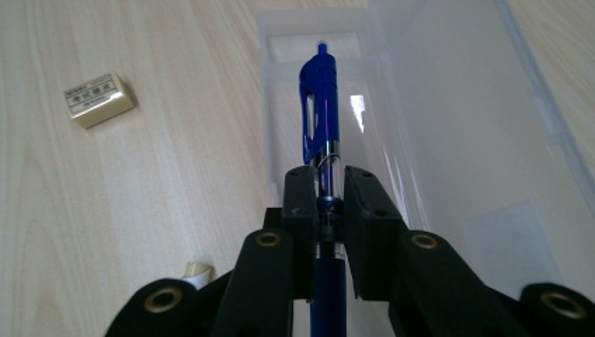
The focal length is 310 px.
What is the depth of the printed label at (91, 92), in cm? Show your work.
Actual size ≈ 2.8 cm
Edge pixels: (68, 103), (114, 82)
Size in the image = √((114 − 68)² + (103 − 82)²) = 51 px
Distance = focal length × actual size / size in the image = 310 × 2.8 / 51 = 17.0 cm
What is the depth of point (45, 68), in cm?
19.9
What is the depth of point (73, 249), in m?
0.157
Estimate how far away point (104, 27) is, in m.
0.213
